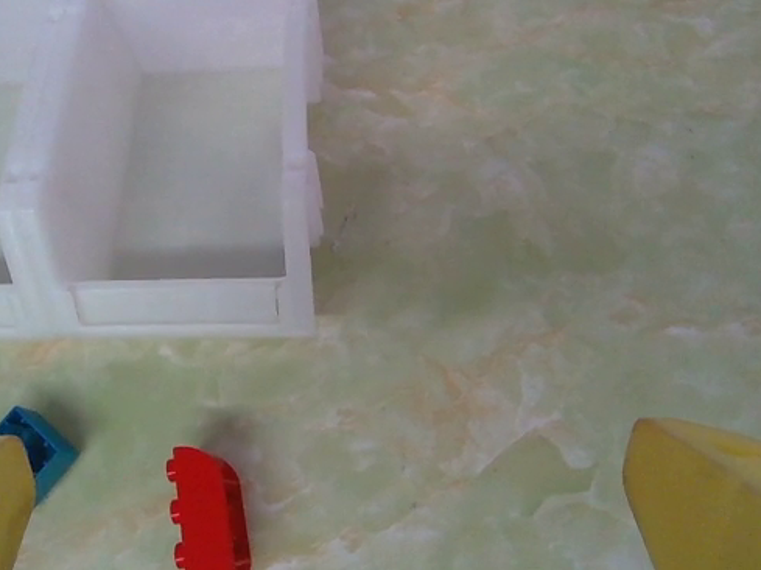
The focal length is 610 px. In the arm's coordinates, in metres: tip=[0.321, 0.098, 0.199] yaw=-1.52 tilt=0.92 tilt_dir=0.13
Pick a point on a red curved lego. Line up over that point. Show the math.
Red curved lego: at (207, 510)
Spot straight below the gripper: (376, 508)
Gap right in the image ≈ -0.065 m
Gap up in the image ≈ -0.001 m
Image right, in the arm's axes = (cos(yaw), sin(yaw)) = (cos(-1.52), sin(-1.52)) = (0.051, -0.999)
Image up, in the arm's axes = (-sin(yaw), cos(yaw)) = (0.999, 0.051)
Move = gap right * image right + gap up * image up = -0.065 * (0.051, -0.999) + (-0.001) * (0.999, 0.051) = (-0.004, 0.065) m
Goal = tip + move = (0.321, 0.098) + (-0.004, 0.065) = (0.317, 0.163) m
Length of the move = sqrt((-0.004)^2 + 0.065^2) = 0.065 m
Lined up before moving (within 0.02 m)? 0.065 >= 0.02, so no
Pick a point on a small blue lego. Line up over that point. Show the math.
Small blue lego: at (52, 452)
Spot straight below the gripper: (376, 508)
Gap right in the image ≈ -0.140 m
Gap up in the image ≈ 0.024 m
Image right, in the arm's axes = (cos(yaw), sin(yaw)) = (cos(-1.52), sin(-1.52)) = (0.051, -0.999)
Image up, in the arm's axes = (-sin(yaw), cos(yaw)) = (0.999, 0.051)
Move = gap right * image right + gap up * image up = -0.140 * (0.051, -0.999) + 0.024 * (0.999, 0.051) = (0.017, 0.141) m
Goal = tip + move = (0.321, 0.098) + (0.017, 0.141) = (0.338, 0.239) m
Length of the move = sqrt(0.017^2 + 0.141^2) = 0.142 m
Lined up before moving (within 0.02 m)? 0.142 >= 0.02, so no
